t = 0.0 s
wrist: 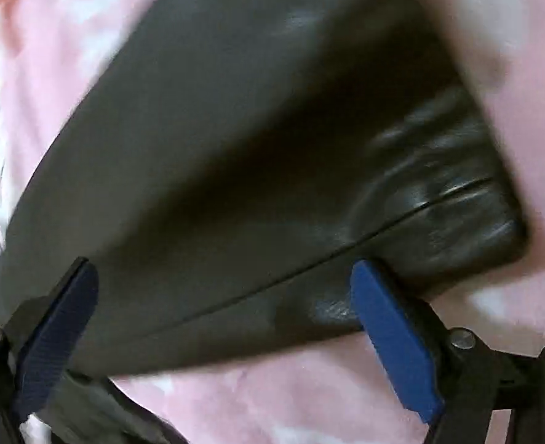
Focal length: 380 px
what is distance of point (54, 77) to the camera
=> It's 207 millimetres away.
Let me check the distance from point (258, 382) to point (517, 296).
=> 136 millimetres
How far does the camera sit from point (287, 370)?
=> 181 millimetres from the camera.
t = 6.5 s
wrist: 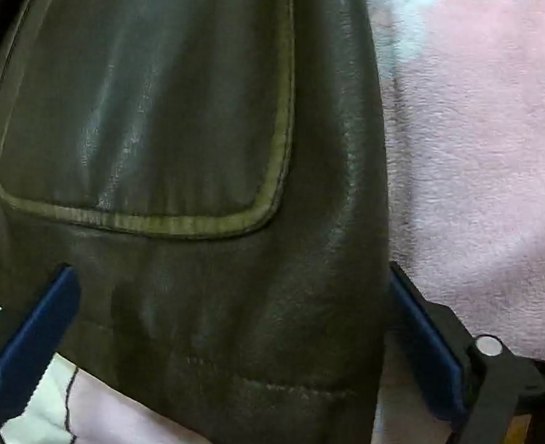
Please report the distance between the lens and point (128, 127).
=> Somewhere near 141 millimetres.
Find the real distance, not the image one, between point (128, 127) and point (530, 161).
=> That's roughly 147 millimetres.
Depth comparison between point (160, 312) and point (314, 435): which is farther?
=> Point (160, 312).
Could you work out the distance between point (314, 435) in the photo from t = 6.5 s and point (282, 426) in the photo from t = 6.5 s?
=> Around 10 millimetres.
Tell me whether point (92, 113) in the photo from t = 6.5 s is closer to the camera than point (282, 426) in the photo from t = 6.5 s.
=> no
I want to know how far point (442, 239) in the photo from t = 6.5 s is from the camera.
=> Somewhere near 110 millimetres.
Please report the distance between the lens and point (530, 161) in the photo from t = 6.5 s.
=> 100 millimetres from the camera.
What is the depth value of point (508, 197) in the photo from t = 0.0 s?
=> Depth: 97 millimetres.
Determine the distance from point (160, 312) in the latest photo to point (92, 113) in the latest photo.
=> 92 millimetres
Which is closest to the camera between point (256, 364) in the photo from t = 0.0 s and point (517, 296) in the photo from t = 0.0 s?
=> Point (517, 296) in the photo from t = 0.0 s sits closer.
